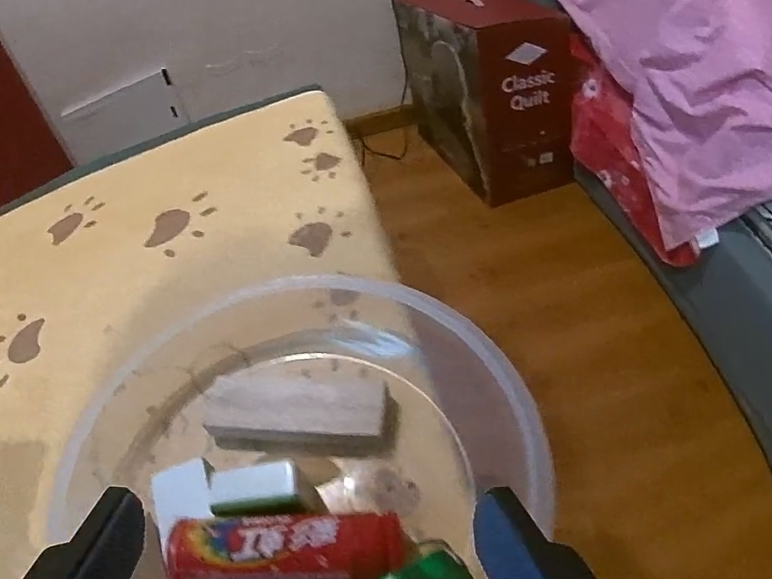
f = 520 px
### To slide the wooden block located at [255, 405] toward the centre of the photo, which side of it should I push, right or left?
Left

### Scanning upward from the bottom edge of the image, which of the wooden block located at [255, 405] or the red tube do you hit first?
The red tube

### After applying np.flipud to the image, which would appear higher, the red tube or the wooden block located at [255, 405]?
The red tube

